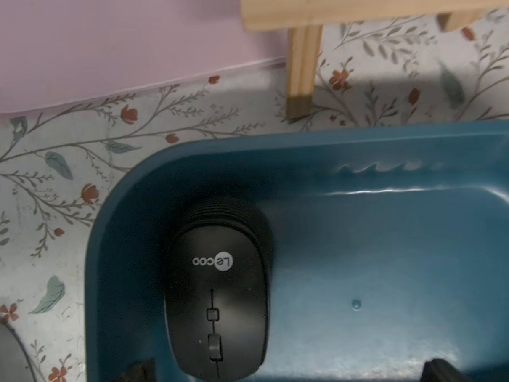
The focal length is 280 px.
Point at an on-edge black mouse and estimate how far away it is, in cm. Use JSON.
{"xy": [218, 255], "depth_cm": 14.4}
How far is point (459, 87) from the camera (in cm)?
17.6
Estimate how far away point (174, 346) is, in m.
0.152
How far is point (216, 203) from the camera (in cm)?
15.0
